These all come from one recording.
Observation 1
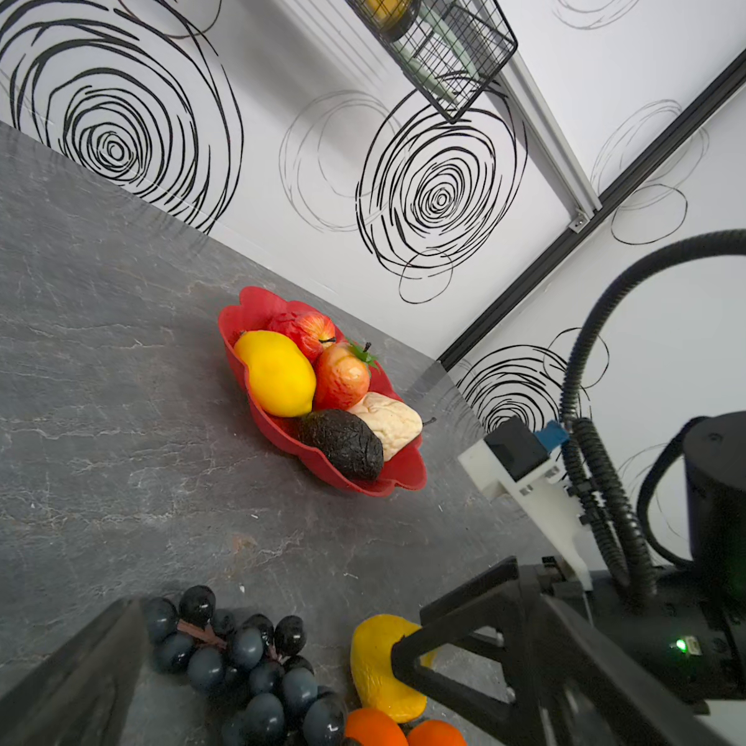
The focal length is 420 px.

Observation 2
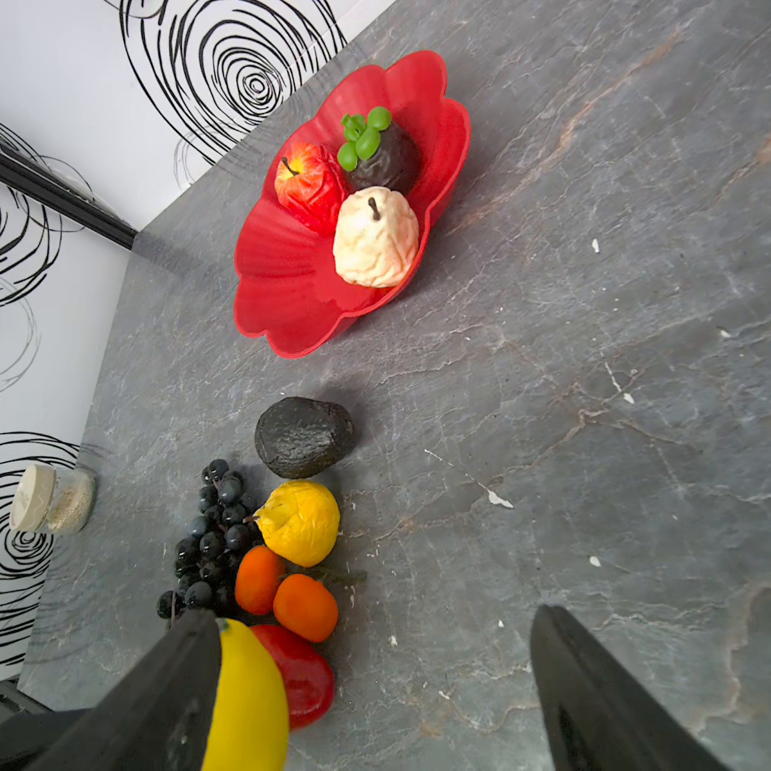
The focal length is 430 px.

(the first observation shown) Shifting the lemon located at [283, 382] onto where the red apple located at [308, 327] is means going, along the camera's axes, 0.7in to the right, 2.0in up and 1.9in forward.
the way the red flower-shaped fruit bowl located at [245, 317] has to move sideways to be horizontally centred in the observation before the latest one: right.
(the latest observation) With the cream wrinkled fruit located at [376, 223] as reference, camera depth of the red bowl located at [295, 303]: farther.
